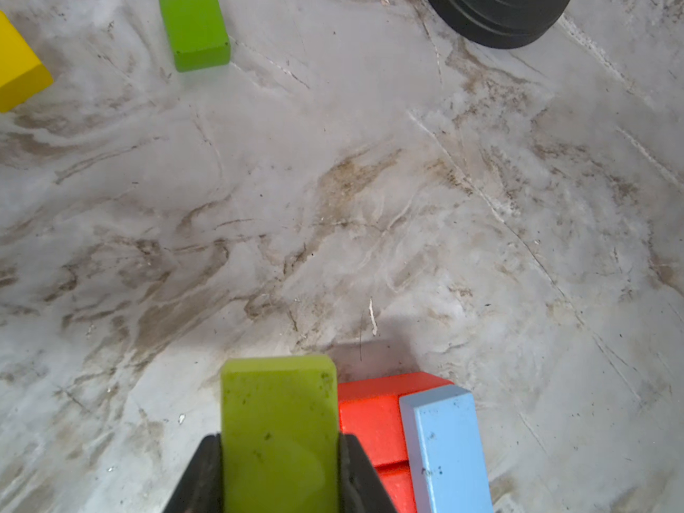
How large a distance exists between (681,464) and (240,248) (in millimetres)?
310

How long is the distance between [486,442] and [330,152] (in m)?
0.180

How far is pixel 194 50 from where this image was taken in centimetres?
17.1

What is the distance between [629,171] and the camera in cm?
28.2

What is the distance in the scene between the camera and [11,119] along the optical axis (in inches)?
5.92

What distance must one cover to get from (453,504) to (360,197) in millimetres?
143

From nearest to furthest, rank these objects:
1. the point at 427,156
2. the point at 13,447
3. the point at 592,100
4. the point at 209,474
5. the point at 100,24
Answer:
1. the point at 209,474
2. the point at 13,447
3. the point at 100,24
4. the point at 427,156
5. the point at 592,100

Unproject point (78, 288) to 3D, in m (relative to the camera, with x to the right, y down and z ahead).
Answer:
(-0.127, 0.014, 0.154)

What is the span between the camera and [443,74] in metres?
0.239

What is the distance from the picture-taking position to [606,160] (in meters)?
0.276

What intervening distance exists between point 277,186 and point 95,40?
0.118 metres

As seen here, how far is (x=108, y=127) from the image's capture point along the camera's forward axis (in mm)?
165

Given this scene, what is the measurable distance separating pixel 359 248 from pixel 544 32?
7.44 inches

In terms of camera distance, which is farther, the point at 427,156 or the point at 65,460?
the point at 427,156

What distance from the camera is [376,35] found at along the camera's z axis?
22.5 cm

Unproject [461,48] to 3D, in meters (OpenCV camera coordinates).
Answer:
(0.074, -0.125, 0.245)

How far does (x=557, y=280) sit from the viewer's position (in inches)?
9.86

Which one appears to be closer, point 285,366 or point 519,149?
point 285,366

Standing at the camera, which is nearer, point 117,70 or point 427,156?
point 117,70

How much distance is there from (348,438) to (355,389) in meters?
0.092

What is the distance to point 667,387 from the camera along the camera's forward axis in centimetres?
27.1

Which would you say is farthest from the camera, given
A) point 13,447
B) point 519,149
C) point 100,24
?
point 519,149

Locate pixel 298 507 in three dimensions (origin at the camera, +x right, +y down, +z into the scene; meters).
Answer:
(-0.011, 0.057, 0.086)
